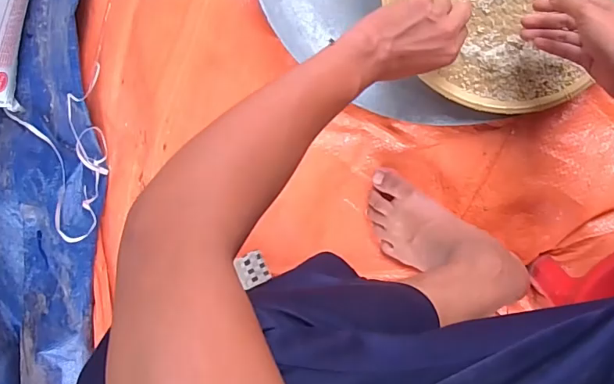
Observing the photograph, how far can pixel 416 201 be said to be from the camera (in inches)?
22.24

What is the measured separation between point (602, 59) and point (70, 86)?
0.815 m

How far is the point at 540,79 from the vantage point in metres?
0.472

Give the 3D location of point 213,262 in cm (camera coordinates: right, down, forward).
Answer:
(-4.7, 3.4, 23.5)

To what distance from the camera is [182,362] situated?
0.184 m

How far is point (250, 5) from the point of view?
64.0 centimetres

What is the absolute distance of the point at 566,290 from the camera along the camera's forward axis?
45.9 cm

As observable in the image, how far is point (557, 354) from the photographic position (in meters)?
0.285

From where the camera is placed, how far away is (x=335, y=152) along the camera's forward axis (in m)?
0.635

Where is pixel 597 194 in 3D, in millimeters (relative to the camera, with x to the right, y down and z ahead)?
(341, 3, 494)

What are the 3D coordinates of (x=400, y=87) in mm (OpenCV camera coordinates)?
(108, -124, 552)

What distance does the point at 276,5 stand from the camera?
575 millimetres

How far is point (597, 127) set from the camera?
1.633 feet
